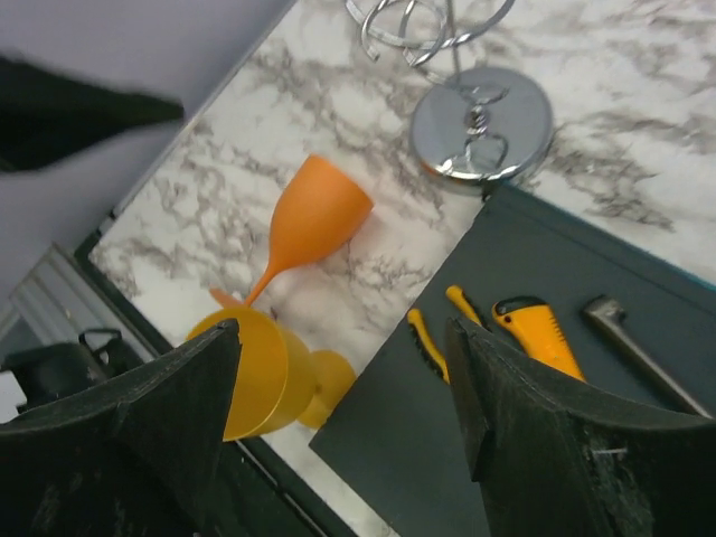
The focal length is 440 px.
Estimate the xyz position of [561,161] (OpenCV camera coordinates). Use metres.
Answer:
(0.197, -0.109, 0.430)

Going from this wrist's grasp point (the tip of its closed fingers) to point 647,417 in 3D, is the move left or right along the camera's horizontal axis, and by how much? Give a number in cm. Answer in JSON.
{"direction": "right", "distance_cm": 4.9}

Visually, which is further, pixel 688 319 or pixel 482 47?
pixel 482 47

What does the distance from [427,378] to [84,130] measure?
28.5 centimetres

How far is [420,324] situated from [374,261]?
0.374 feet

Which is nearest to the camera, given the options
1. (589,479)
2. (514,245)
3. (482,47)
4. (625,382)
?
(589,479)

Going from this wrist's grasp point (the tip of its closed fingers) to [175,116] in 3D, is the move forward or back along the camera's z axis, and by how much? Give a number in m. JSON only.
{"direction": "forward", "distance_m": 0.070}

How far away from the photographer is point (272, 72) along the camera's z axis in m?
0.58

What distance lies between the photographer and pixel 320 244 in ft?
1.39

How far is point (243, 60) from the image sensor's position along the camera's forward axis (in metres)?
0.61

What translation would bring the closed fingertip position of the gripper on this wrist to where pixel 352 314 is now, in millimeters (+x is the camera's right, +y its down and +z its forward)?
(-3, 24, 294)

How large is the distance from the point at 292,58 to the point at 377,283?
1.123 ft

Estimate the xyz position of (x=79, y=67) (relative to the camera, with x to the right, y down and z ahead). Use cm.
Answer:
(-33.0, -23.9, 50.7)

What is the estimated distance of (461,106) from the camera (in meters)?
0.46

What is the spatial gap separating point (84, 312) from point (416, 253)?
0.42 m

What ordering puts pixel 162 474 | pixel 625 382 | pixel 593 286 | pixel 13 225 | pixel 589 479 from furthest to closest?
pixel 13 225 > pixel 593 286 > pixel 625 382 > pixel 162 474 > pixel 589 479

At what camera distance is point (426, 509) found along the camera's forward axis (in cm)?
33.0

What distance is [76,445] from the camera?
6.5cm

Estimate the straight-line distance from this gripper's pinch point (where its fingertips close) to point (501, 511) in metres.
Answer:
0.07

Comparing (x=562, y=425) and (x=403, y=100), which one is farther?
(x=403, y=100)

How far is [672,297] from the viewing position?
326mm

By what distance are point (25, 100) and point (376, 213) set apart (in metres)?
0.34

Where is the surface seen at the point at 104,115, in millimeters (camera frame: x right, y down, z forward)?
(-111, -68, 188)

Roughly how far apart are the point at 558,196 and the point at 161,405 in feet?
1.36

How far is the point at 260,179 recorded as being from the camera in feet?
1.74

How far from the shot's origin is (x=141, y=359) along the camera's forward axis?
50.0 centimetres
